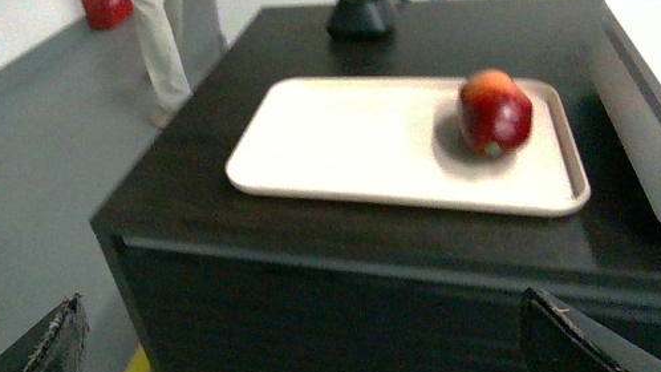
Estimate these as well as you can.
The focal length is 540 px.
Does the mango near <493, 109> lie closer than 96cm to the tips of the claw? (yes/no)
Yes.

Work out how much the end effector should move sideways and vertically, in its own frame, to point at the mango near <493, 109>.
19.5cm right and 9.9cm down.

